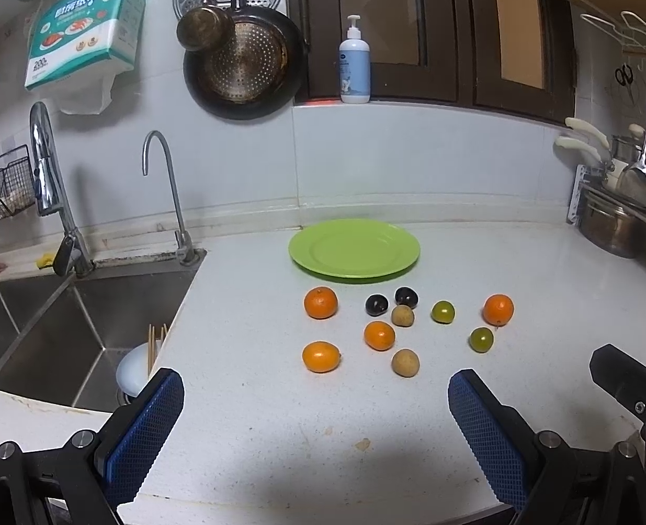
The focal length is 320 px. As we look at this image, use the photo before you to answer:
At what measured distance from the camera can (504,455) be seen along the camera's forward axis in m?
0.06

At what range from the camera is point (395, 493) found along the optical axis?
0.638 feet

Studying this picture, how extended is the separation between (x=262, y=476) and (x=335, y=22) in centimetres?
73.5

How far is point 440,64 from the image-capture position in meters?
0.57

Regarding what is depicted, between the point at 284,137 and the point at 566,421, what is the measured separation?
0.62 meters

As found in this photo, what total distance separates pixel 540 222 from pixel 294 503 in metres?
0.80

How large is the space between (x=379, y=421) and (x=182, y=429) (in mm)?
182

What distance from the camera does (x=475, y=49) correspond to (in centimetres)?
55.5

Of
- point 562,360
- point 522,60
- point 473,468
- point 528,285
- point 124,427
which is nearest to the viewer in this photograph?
point 124,427

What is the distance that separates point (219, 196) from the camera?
622 mm

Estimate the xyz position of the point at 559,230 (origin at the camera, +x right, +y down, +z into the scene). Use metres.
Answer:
(0.588, -0.089, 0.640)

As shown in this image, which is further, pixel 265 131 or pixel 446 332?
pixel 265 131

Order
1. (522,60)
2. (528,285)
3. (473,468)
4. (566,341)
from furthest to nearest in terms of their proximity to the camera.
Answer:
(522,60), (528,285), (566,341), (473,468)

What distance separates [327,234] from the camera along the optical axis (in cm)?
59.1

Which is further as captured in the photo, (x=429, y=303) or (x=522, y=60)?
(x=522, y=60)

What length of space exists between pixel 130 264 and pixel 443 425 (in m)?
0.62

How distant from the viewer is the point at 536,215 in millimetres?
671

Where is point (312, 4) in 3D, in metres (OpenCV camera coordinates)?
(-0.018, -0.527, 0.501)

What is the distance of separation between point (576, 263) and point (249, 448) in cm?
64.8

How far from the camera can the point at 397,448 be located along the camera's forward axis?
0.758 feet

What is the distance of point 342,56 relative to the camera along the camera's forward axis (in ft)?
1.71

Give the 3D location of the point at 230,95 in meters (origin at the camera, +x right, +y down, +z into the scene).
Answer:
(-0.159, -0.294, 0.493)
